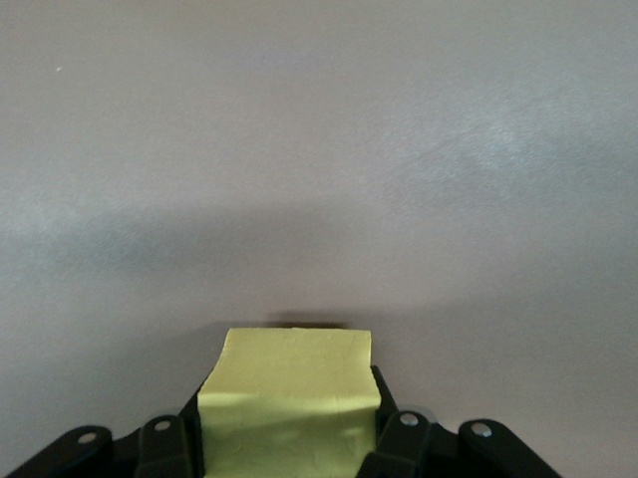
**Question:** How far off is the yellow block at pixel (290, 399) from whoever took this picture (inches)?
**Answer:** It's about 4.7 in away.

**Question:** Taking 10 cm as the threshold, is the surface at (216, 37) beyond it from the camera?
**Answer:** yes

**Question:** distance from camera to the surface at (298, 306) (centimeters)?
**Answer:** Close to 19.9 cm.

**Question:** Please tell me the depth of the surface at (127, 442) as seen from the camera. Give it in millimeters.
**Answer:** 111 mm from the camera.

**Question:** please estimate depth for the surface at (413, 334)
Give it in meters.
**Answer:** Approximately 0.200 m.

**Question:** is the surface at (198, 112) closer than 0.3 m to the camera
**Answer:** yes

